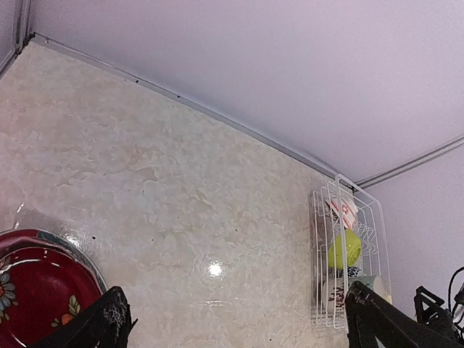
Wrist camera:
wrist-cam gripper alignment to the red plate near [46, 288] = Left: 22.0 cm / down: 13.1 cm
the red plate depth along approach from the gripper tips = 8.1 cm
